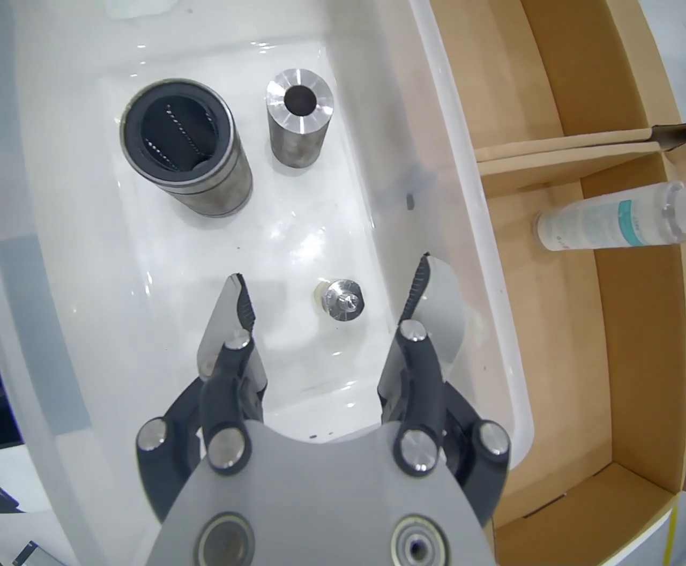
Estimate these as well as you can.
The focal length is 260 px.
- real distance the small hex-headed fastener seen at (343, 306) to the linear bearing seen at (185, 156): 13.5 centimeters
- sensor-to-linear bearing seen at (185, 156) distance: 15.8 centimeters
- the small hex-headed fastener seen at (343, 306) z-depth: 14.7 centimeters
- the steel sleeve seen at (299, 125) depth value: 14.3 centimeters
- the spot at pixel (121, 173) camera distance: 17.4 centimeters
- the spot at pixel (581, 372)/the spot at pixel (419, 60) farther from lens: the spot at pixel (581, 372)
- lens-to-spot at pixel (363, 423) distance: 20.4 centimeters
